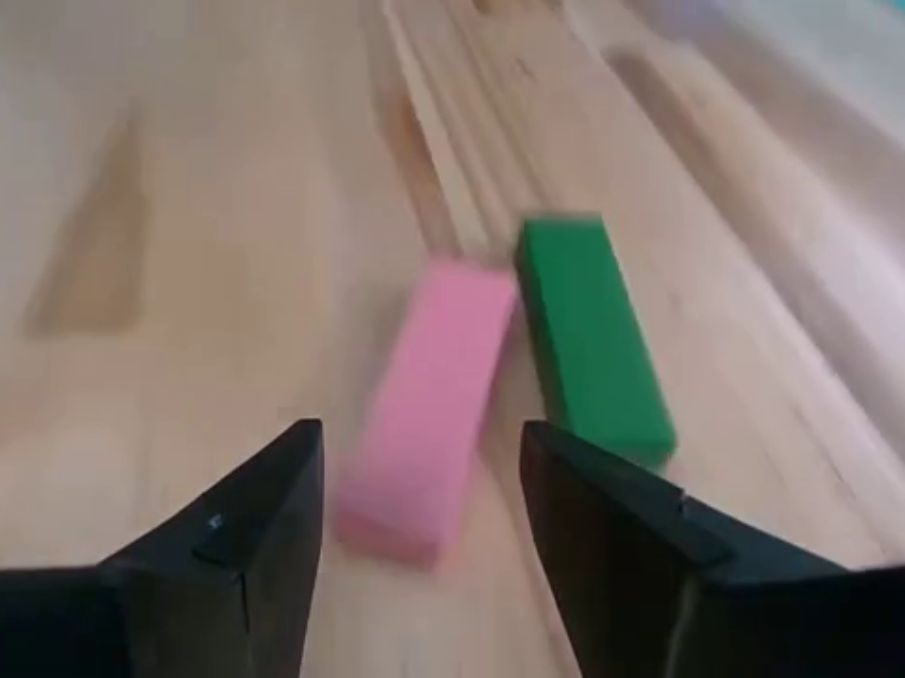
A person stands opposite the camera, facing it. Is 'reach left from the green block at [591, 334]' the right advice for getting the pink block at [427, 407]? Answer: no
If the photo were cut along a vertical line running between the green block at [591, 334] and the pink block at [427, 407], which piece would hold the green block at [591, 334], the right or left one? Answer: right
